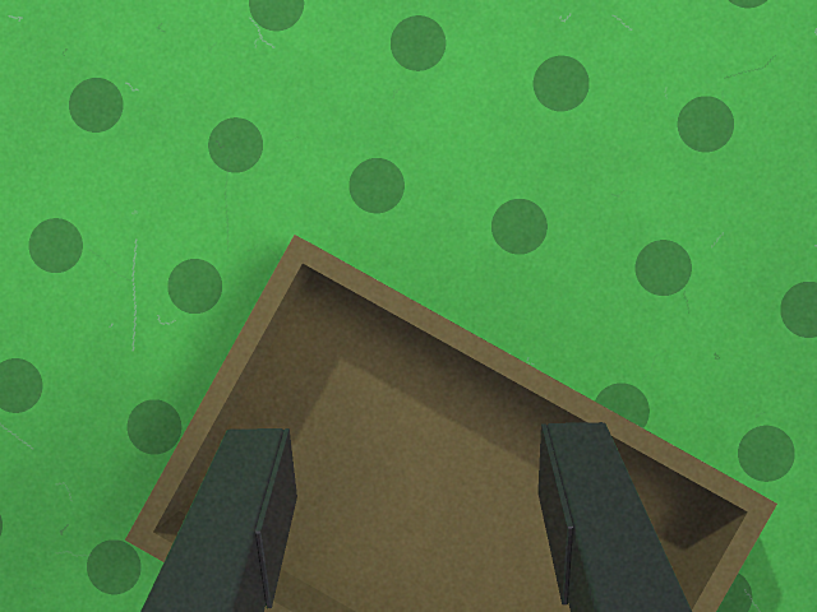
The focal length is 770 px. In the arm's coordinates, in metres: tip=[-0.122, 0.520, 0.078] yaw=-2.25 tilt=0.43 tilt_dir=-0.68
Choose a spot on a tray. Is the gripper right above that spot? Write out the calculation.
Tray: at (424, 457)
Spot straight below the gripper: (420, 408)
Error right in the picture ≈ 0.000 m
Error up in the picture ≈ -0.010 m
Picture right, in the arm's axes = (cos(yaw), sin(yaw)) = (cos(-2.25), sin(-2.25)) = (-0.628, -0.778)
Picture up, in the arm's axes = (-sin(yaw), cos(yaw)) = (0.778, -0.628)
Move = error right · picture right + error up · picture up = 0.000 · (-0.628, -0.778) + (-0.010) · (0.778, -0.628) = (-0.008, 0.006) m
New position = tip + move = (-0.122, 0.520) + (-0.008, 0.006) = (-0.130, 0.526) m
Distance to move = √((-0.008)² + 0.006²) = 0.010 m
Lined up (within 0.02 m)? 0.010 < 0.02, so yes
